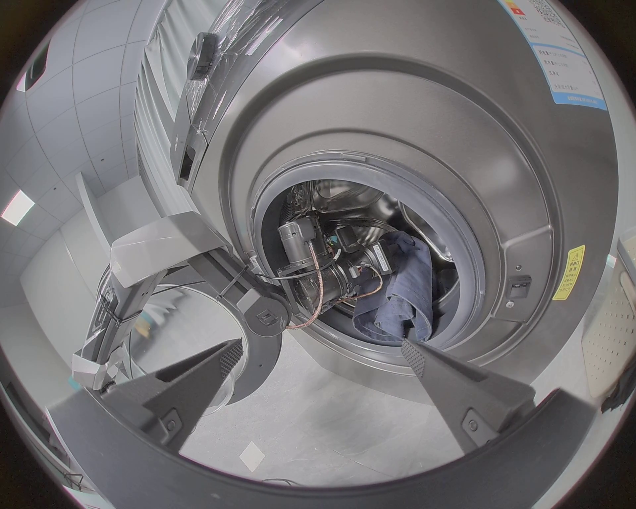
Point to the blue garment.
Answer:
(403, 284)

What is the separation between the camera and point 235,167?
200 millimetres

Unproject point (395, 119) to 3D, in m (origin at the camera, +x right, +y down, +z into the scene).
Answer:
(0.051, -0.088, 0.089)

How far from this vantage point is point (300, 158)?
14.4cm

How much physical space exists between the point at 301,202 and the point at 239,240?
14.5 cm

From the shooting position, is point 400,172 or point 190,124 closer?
point 400,172

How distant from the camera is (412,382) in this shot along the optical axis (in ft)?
0.921

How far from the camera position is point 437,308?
230 mm

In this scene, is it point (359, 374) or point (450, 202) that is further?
point (359, 374)

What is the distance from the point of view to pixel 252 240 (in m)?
0.293

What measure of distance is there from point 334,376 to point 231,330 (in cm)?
45.1

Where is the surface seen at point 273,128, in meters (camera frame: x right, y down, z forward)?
(-0.043, -0.120, 0.139)

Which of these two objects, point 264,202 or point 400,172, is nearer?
point 400,172

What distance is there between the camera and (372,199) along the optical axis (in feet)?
1.372

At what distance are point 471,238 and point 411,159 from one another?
0.073 metres

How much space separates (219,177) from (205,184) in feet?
0.201

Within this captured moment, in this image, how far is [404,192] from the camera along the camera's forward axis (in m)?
0.112

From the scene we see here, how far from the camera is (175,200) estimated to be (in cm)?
136.7
